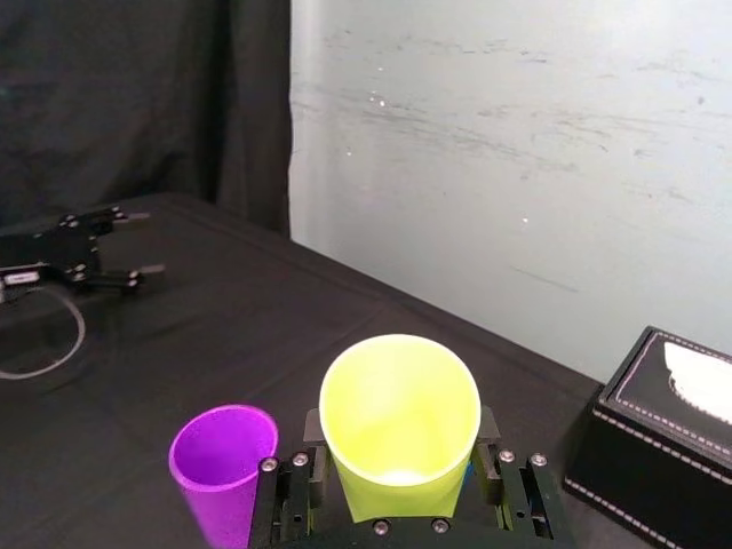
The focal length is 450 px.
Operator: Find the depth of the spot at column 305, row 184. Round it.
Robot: 107 cm
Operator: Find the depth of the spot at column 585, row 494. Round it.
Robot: 34 cm
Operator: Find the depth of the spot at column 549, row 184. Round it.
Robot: 68 cm
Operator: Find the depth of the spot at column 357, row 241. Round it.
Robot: 101 cm
